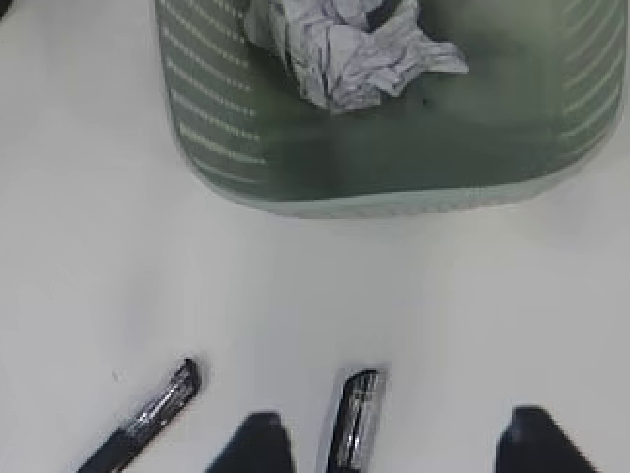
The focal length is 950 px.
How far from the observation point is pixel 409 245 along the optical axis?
1.258ft

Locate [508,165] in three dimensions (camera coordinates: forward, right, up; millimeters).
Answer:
(373, 77, 28)

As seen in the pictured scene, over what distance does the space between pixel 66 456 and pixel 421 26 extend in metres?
0.23

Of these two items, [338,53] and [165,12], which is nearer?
[165,12]

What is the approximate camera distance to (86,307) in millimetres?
405

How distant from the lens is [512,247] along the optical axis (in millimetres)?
376

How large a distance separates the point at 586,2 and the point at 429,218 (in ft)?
0.34

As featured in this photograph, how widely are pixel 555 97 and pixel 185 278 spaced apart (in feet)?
0.55

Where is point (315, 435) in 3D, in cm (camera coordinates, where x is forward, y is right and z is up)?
(38.0, 0.0, -7.9)

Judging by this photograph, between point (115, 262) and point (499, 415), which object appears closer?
point (499, 415)

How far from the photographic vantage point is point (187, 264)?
1.310 feet

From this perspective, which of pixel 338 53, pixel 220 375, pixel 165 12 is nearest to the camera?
pixel 165 12

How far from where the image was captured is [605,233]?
370 mm

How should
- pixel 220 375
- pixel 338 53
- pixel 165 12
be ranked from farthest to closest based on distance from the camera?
pixel 220 375 > pixel 338 53 > pixel 165 12

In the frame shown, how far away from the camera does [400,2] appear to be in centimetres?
39.3

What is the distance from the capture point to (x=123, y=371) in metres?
0.40

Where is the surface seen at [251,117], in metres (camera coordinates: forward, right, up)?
(0.383, -0.025, 0.048)

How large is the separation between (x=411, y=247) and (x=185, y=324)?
0.10 meters

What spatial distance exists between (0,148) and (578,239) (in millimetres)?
247

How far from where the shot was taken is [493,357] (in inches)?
14.62

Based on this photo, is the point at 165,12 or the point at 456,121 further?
the point at 456,121

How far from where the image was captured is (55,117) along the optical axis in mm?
420

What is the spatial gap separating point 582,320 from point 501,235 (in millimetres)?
46
